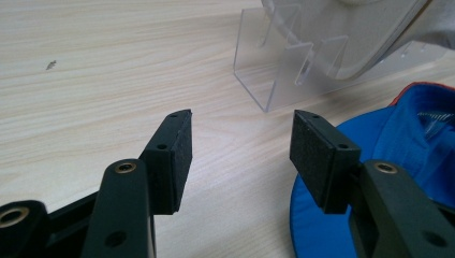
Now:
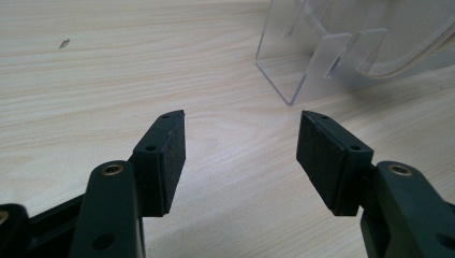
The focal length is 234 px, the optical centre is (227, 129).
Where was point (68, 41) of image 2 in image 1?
[54, 62]
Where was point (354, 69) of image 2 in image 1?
[324, 74]
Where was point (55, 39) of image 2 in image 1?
[42, 61]
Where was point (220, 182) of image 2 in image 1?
[197, 187]
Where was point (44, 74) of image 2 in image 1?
[31, 95]
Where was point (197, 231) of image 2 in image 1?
[175, 234]
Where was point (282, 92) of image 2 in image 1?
[258, 100]
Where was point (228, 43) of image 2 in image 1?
[207, 55]
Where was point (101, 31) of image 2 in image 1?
[86, 51]
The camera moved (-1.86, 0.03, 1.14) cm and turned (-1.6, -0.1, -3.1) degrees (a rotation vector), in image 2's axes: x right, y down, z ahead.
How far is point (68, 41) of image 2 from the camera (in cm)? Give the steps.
Same point in image 1: (54, 62)
Lens distortion: small
With the camera's turn undone = (54, 62) rotated by (1.6, 0.1, 3.1) degrees = (57, 46)
Shift in x = 57 - 68 = -11 px
Pixels from centre = 57 - 227 = -170 px
Depth = (focal length · move right - pixels from centre · move ahead) / shift = (234 · (-1.86) - (-170) · 1.14) / (-11) = (-435.24 - (-193.8)) / (-11) = -241.44 / (-11) = 21.9 cm
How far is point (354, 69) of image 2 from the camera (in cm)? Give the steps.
Same point in image 1: (324, 74)
Lens distortion: small
With the camera's turn undone = (324, 74) rotated by (1.6, 0.1, 3.1) degrees = (328, 72)
Shift in x = 328 - 354 = -26 px
Pixels from centre = 328 - 227 = 101 px
Depth = (focal length · move right - pixels from centre · move ahead) / shift = (234 · (-1.86) - 101 · 1.14) / (-26) = (-435.24 - 115.14) / (-26) = -550.38 / (-26) = 21.2 cm
